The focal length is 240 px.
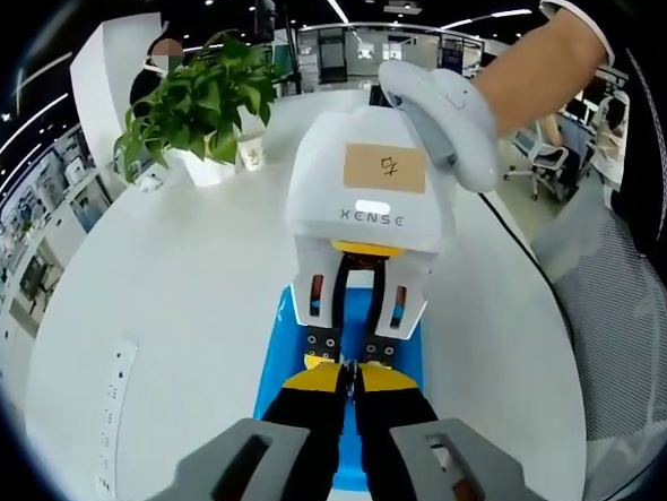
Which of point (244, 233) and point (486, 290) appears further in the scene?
point (244, 233)

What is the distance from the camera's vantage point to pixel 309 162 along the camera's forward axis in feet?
0.249

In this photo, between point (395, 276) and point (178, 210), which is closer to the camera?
point (395, 276)

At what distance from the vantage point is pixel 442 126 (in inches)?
2.72

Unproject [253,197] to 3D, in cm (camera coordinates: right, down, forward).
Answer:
(-15.4, -10.2, 43.5)

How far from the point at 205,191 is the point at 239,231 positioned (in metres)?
0.216

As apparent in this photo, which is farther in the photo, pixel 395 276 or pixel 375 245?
pixel 395 276

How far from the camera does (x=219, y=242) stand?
0.354 meters

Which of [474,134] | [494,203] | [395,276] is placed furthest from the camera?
[494,203]

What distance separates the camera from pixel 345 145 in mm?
73

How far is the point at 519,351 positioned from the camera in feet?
0.611

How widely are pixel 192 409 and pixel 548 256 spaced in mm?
519

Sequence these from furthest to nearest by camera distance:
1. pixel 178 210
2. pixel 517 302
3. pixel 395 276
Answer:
1. pixel 178 210
2. pixel 517 302
3. pixel 395 276

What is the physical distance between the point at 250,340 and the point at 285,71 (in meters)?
1.675

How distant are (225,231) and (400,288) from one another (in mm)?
328

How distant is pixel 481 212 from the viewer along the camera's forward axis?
0.350 metres

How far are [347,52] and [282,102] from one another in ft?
15.047

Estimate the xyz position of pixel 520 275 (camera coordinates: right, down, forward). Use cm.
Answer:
(25.6, 3.3, 25.3)

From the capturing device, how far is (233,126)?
0.381 meters

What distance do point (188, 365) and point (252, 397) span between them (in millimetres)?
92

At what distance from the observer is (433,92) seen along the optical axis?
65 millimetres

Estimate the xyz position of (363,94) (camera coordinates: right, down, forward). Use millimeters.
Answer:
(161, -914, 1174)

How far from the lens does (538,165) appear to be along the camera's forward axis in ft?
4.580
